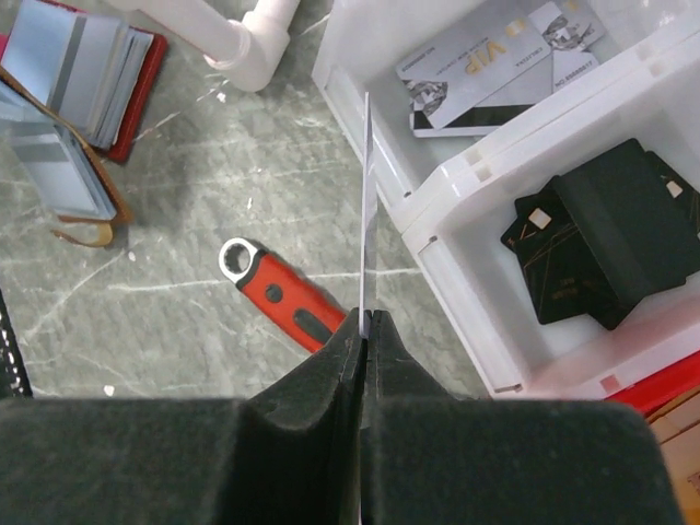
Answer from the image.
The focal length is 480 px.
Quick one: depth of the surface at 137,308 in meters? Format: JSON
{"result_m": 0.38}
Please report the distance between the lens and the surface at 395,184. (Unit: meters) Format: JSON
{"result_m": 0.28}
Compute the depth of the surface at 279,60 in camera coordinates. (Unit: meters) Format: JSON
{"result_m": 0.34}
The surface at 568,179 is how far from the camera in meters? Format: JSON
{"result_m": 0.28}
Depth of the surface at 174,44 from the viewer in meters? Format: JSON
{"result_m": 0.38}
